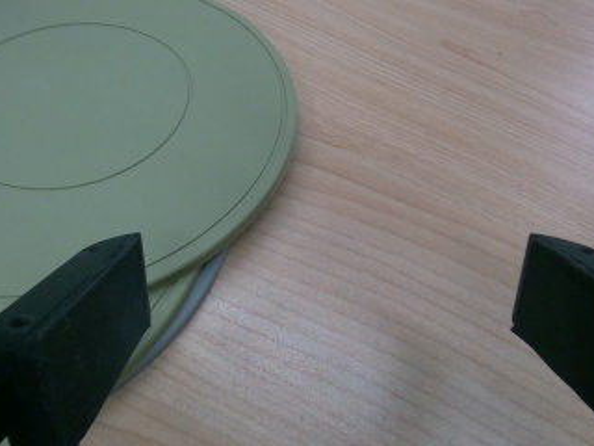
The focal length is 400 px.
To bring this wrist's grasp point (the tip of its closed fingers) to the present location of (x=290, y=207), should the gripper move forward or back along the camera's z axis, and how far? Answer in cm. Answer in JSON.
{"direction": "forward", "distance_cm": 3.4}

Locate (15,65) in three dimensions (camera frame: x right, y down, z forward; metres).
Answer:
(-0.106, -0.059, 0.150)

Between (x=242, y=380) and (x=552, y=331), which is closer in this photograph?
(x=552, y=331)

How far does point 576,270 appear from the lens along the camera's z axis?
0.238 feet

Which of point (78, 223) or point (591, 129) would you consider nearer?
point (78, 223)

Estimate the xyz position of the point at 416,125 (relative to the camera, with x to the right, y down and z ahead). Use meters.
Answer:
(0.051, -0.042, 0.172)

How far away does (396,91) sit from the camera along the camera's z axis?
18.2 cm

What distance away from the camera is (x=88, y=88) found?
0.489 ft

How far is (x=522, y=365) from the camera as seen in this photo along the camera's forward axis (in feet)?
0.41

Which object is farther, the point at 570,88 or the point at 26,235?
the point at 570,88

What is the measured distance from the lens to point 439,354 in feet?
0.41

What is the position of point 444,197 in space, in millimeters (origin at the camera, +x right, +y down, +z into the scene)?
(57, -10, 155)

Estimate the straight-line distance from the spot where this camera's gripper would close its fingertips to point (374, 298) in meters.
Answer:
0.03

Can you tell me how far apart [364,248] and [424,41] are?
0.408 feet

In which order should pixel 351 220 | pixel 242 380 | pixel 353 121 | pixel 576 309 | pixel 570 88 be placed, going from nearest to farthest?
1. pixel 576 309
2. pixel 242 380
3. pixel 351 220
4. pixel 353 121
5. pixel 570 88

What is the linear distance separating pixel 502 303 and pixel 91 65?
174 millimetres

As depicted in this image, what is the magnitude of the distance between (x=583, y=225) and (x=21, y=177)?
20.1cm

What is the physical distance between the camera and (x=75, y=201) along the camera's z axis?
0.412 ft

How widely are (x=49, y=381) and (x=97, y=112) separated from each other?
0.11 metres

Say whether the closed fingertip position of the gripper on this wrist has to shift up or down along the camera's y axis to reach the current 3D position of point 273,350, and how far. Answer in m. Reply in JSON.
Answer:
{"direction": "down", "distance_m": 0.032}

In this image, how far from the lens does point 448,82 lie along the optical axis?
0.19m

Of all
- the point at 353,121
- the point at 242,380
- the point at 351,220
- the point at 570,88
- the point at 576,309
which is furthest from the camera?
the point at 570,88

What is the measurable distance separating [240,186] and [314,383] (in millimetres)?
66

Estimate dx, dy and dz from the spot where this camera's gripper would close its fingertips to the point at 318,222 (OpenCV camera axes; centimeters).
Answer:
(-0.1, -0.7, 3.2)

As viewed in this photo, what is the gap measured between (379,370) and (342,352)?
12 millimetres

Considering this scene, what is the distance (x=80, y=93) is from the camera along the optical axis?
14.7 cm

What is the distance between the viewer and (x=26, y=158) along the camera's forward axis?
13.1 centimetres
